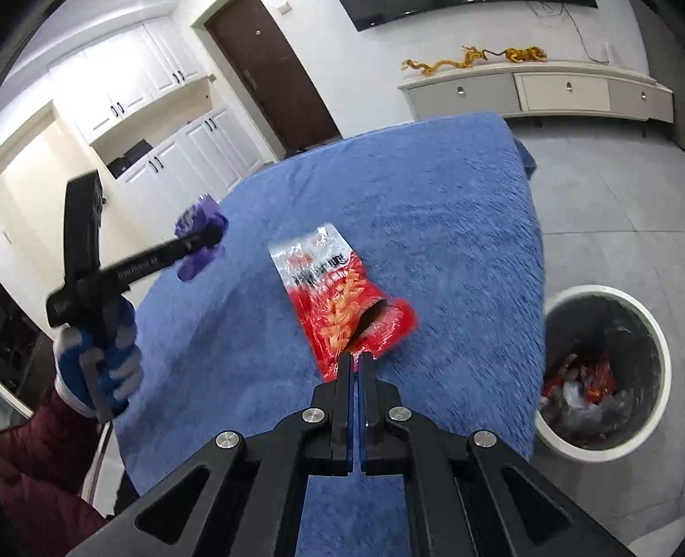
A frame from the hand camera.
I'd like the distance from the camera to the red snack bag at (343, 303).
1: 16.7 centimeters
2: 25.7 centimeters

1

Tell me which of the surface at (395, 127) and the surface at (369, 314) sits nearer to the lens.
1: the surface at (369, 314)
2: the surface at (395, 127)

1

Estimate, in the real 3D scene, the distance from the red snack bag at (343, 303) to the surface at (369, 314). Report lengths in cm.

1.9 centimeters

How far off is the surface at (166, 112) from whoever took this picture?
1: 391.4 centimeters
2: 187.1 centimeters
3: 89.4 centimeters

2

